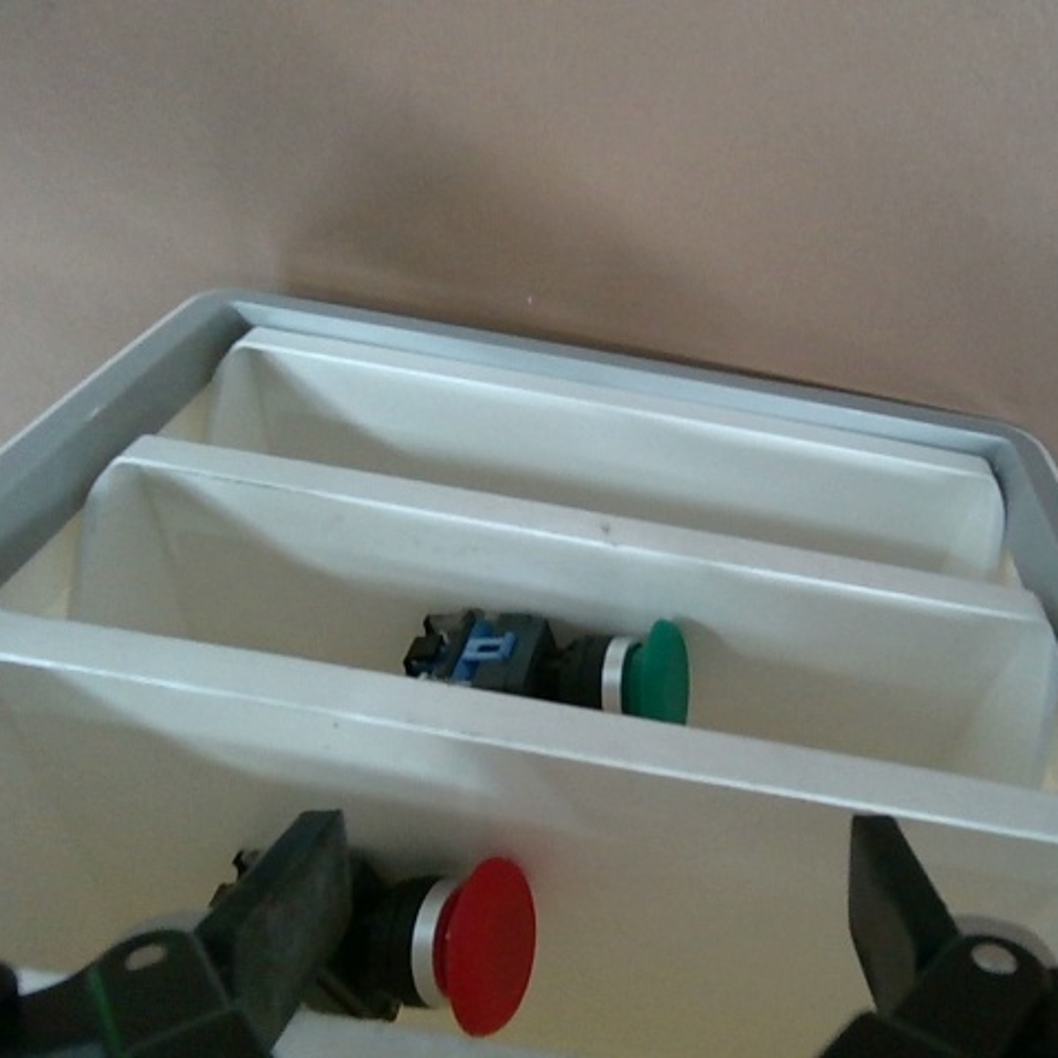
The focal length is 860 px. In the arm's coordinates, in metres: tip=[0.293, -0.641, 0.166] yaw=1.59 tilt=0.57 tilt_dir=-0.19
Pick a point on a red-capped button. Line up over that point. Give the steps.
Red-capped button: pixel (470, 944)
Where the gripper would land: (613, 788)
Error right in the image ≈ -0.033 m
Error up in the image ≈ -0.041 m
Image right, in the arm's axes = (cos(yaw), sin(yaw)) = (cos(1.59), sin(1.59)) = (-0.019, 1.000)
Image up, in the arm's axes = (-sin(yaw), cos(yaw)) = (-1.000, -0.019)
Move = error right × image right + error up × image up = -0.033 × (-0.019, 1.000) + (-0.041) × (-1.000, -0.019) = (0.042, -0.032) m
Goal = tip + move = (0.293, -0.641) + (0.042, -0.032) = (0.335, -0.673) m
Length of the move = √(0.042² + (-0.032)²) = 0.053 m
Lined up before the move (within 0.02 m)? 0.053 ≥ 0.02, so no
